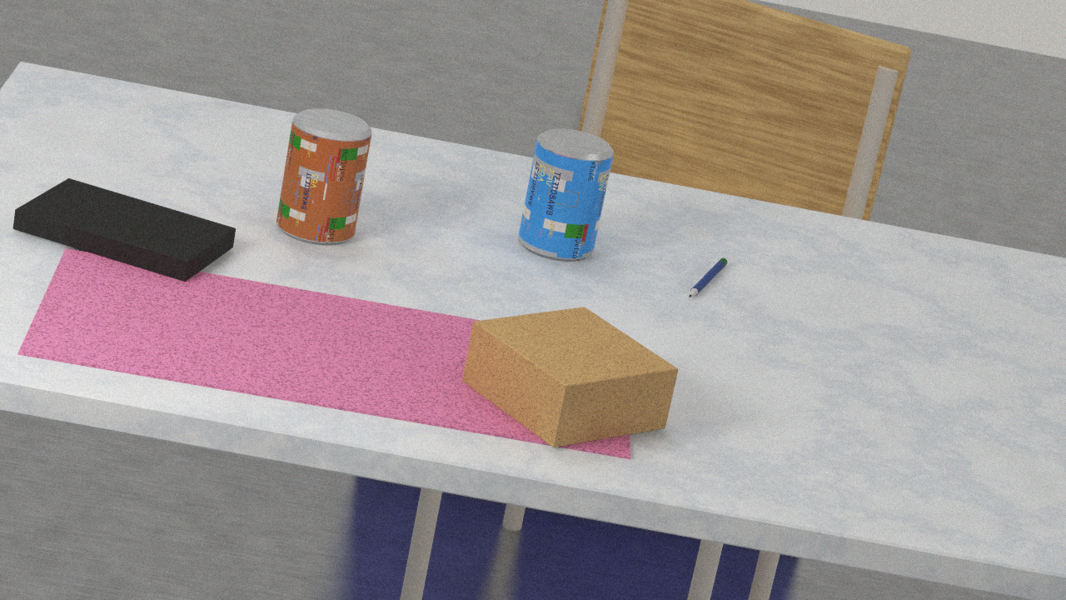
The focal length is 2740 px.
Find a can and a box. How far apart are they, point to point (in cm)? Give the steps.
Can: pixel (323, 177), depth ≈ 250.0 cm
Box: pixel (125, 229), depth ≈ 241.9 cm
Difference in the image plane ≈ 17.6 cm
Depth difference = 250.0 - 241.9 = 8.1 cm
Total distance = √(difference in the image plane² + depth difference²) = √(17.6² + 8.1²) = 19.4 cm
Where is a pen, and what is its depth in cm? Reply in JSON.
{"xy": [708, 277], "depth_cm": 261.8}
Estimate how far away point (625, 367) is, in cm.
225.0
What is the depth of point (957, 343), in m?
2.598
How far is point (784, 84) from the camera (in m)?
3.634
